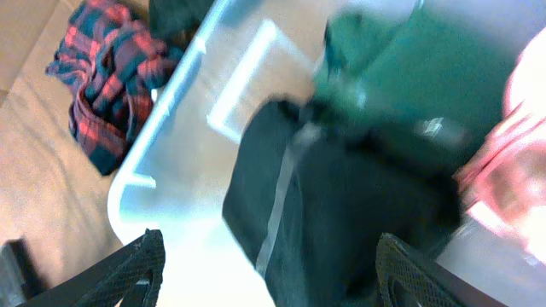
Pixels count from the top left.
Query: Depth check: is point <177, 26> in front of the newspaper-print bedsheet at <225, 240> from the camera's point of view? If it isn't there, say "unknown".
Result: unknown
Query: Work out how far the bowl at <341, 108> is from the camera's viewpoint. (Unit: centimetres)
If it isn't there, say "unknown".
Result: unknown
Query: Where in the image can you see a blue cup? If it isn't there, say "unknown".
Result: unknown
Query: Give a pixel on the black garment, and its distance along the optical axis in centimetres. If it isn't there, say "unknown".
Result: <342, 205>, 14 centimeters
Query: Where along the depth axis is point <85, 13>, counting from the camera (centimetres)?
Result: ~46 centimeters.
